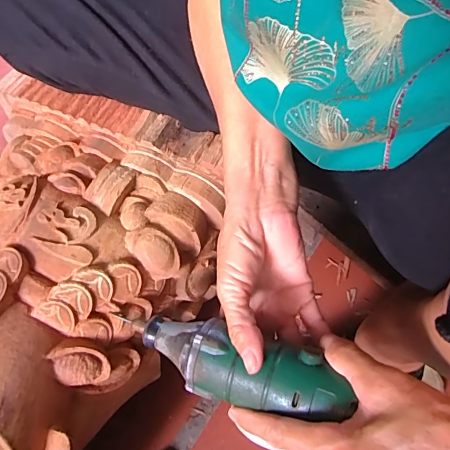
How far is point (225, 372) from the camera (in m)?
0.281
